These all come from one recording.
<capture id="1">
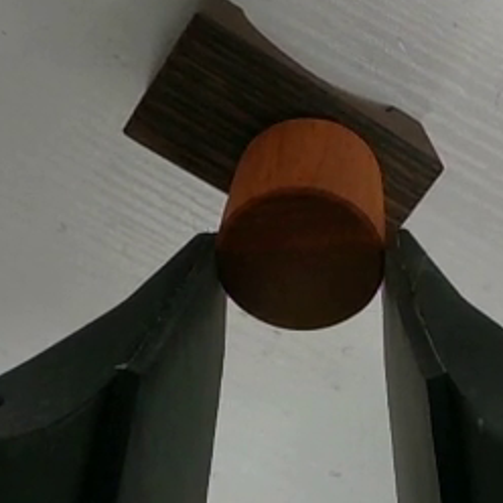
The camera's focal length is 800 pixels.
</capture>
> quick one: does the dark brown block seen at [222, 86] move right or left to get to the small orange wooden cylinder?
right
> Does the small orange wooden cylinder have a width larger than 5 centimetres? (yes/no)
no
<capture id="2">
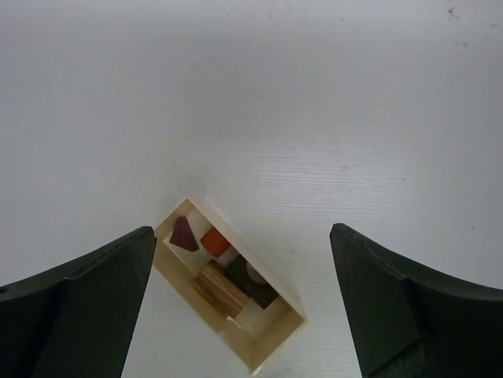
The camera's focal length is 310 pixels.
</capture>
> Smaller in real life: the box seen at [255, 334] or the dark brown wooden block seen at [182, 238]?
dark brown wooden block
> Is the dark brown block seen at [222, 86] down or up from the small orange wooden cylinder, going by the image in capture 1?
up
